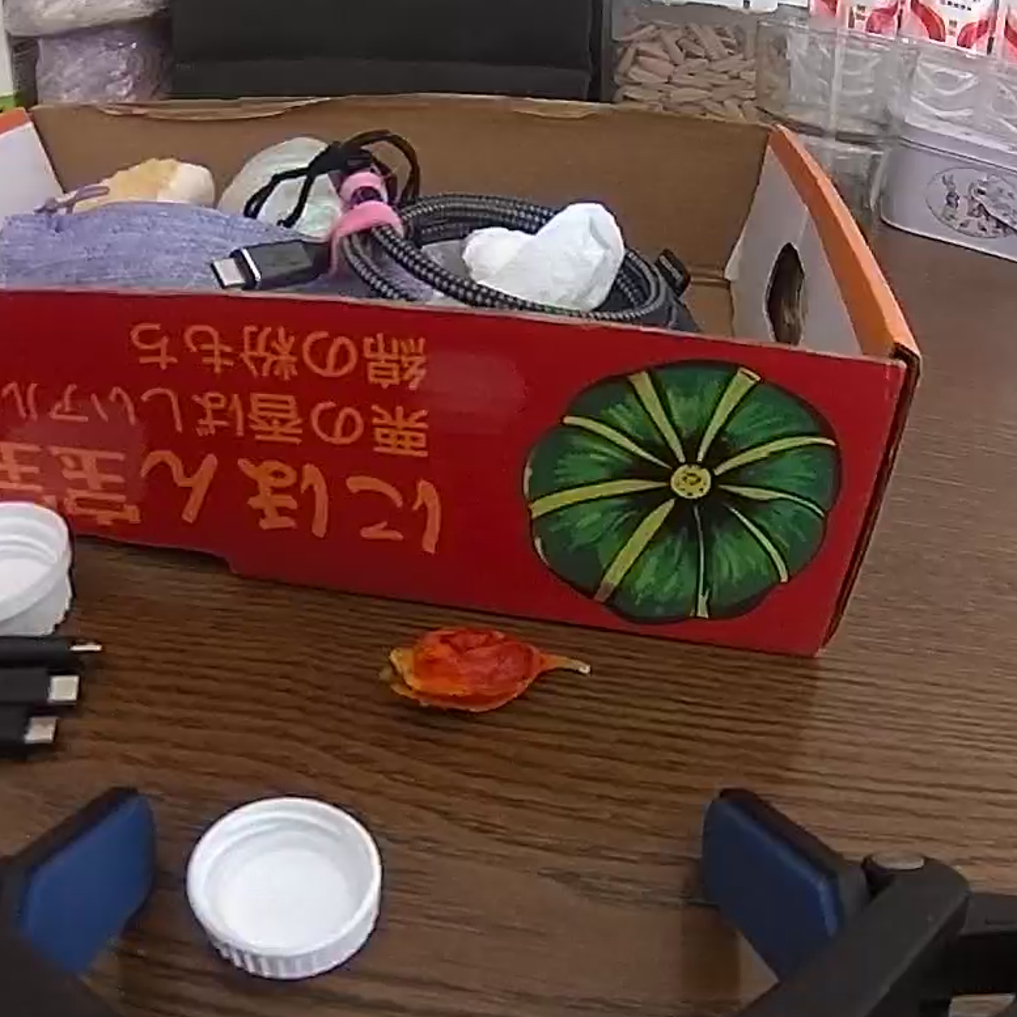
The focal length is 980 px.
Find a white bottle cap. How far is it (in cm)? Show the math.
Pixel: (280, 885)
Opposite edges: (186, 889), (380, 889)
Size in the image = 380 - 186 = 194 px
Actual size ≈ 3.1 cm
Depth = focal length · actual size / size in the image = 980 · 3.1 / 194 = 15.7 cm
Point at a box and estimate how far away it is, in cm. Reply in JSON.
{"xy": [528, 465], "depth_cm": 18.4}
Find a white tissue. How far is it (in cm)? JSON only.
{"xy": [563, 265], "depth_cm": 22.4}
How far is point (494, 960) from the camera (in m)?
0.146
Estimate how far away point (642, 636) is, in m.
0.206
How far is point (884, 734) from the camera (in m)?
0.184
